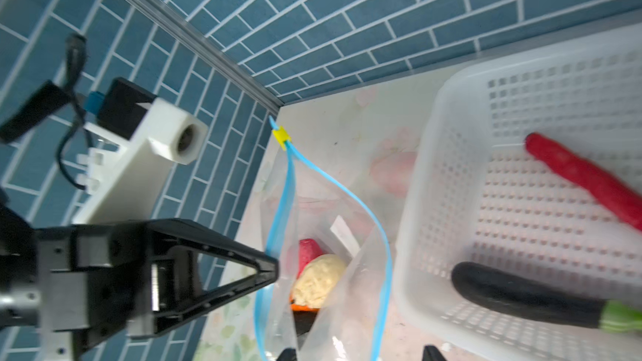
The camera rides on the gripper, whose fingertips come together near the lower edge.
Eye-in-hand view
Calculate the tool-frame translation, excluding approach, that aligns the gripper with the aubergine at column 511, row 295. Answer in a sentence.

The gripper should go 15.7 centimetres right and 9.0 centimetres down.

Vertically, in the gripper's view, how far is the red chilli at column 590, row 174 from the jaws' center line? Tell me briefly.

Looks like 0.9 centimetres up.

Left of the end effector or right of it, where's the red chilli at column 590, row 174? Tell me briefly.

Right, no doubt.

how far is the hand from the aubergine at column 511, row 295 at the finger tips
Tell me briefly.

22.1 centimetres, roughly.

